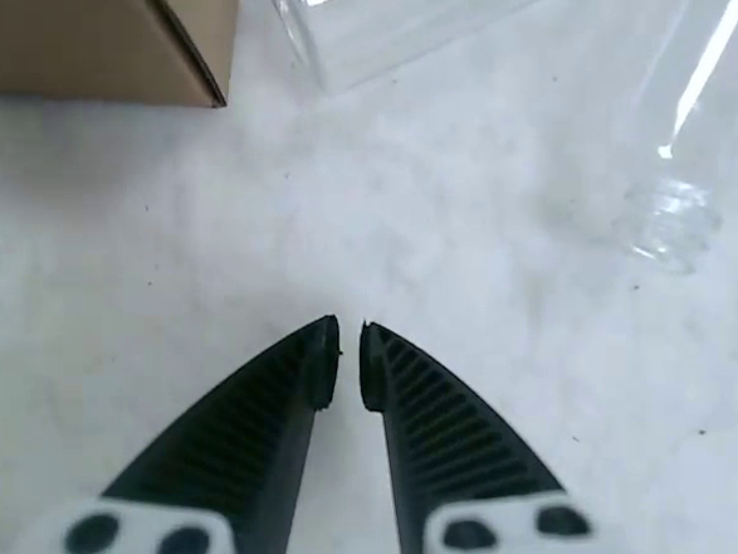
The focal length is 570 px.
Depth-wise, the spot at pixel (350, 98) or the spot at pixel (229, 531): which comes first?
the spot at pixel (229, 531)
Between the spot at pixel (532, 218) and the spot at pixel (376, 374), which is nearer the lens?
the spot at pixel (376, 374)
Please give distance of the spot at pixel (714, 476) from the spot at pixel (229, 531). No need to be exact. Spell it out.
fourteen centimetres
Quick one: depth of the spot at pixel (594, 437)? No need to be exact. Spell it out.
fifteen centimetres
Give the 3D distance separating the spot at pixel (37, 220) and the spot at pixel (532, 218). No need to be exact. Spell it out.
fourteen centimetres
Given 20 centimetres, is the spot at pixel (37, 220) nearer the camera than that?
yep
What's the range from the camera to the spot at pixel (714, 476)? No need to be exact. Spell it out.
fifteen centimetres
